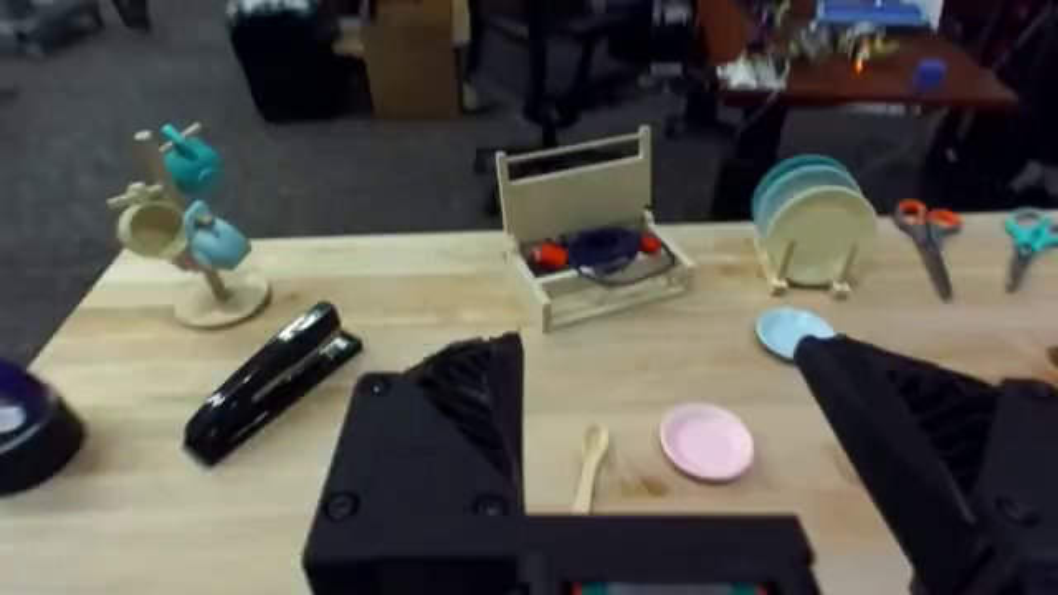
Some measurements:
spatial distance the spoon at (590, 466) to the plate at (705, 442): 104 mm
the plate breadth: 80 mm
